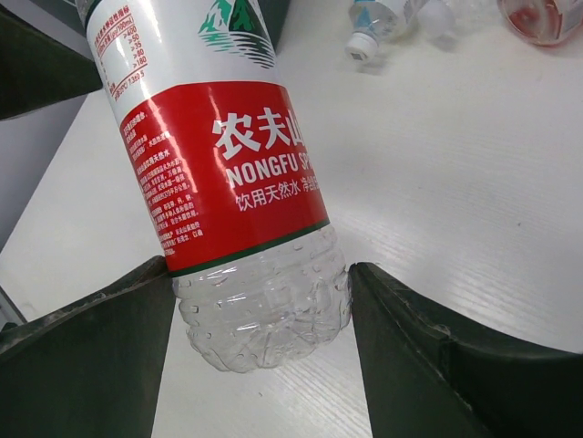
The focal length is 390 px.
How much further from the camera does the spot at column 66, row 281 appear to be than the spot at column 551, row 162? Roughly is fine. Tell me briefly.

The spot at column 66, row 281 sits 24 cm further back.

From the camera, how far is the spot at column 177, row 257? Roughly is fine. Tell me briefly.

Roughly 12 cm.

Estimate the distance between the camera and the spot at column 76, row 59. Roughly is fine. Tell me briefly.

I'd say 19 cm.

